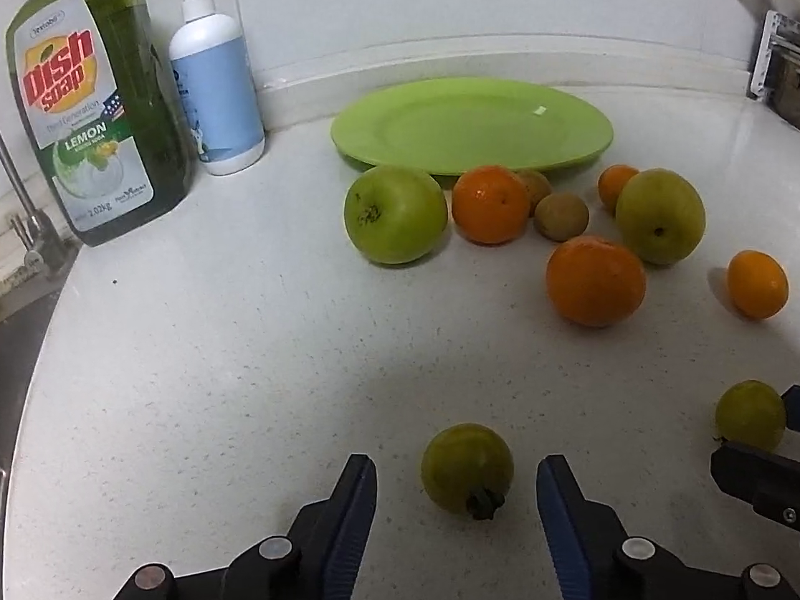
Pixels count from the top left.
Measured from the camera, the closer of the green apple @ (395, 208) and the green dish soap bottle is the green apple.
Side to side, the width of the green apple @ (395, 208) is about 4.9 cm.
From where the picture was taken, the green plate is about 32.5 cm away.
